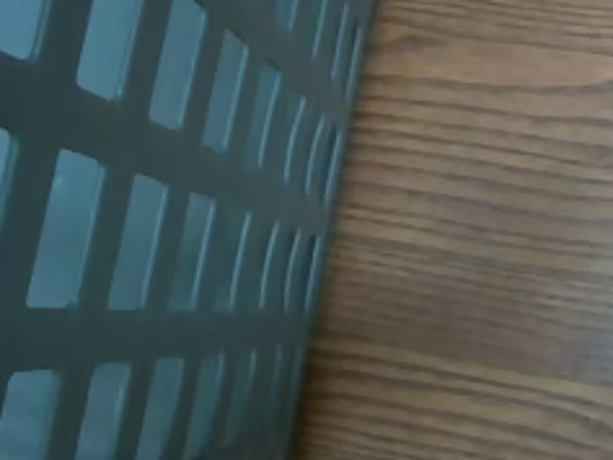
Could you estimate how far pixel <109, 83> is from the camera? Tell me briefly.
Maybe 15.2cm.
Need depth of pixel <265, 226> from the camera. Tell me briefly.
Depth: 23.7cm.
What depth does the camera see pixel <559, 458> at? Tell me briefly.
Somewhere near 29.2cm.
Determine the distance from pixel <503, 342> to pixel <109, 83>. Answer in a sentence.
It's about 19.6cm.
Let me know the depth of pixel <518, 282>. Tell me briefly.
Close to 30.5cm.
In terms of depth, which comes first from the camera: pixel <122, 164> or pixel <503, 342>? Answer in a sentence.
Pretty sure it's pixel <122, 164>.
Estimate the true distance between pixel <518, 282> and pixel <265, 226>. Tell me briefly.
Roughly 11.3cm in a straight line.
